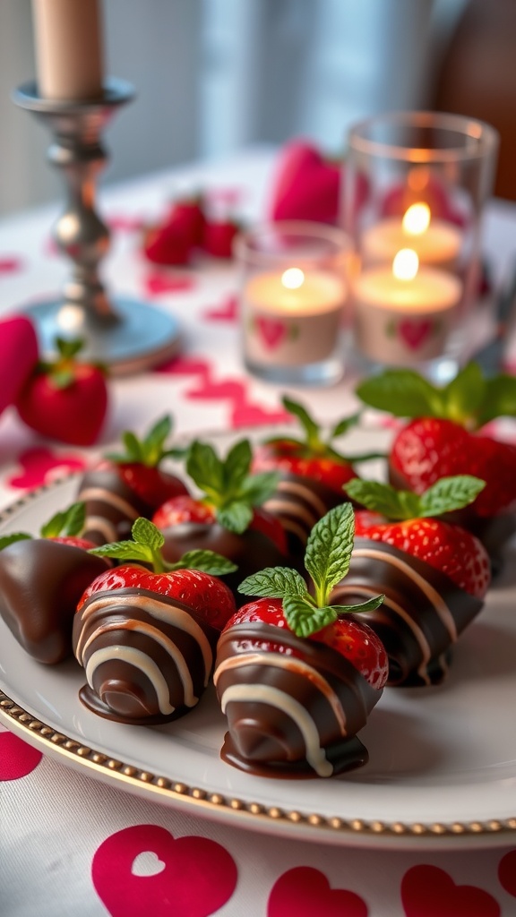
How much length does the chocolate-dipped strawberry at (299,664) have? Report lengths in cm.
At full length, the chocolate-dipped strawberry at (299,664) measures close to 7.3 centimetres.
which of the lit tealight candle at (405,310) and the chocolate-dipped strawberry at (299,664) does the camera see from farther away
Of the lit tealight candle at (405,310) and the chocolate-dipped strawberry at (299,664), the more remote from the camera is the lit tealight candle.
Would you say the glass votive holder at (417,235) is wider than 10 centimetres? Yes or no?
No
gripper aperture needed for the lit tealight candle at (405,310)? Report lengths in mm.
The width across the lit tealight candle at (405,310) works out to 45 millimetres.
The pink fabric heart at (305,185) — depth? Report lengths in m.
In this image, the depth of the pink fabric heart at (305,185) is roughly 0.763 metres.
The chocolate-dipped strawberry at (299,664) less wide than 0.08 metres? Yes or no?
Yes
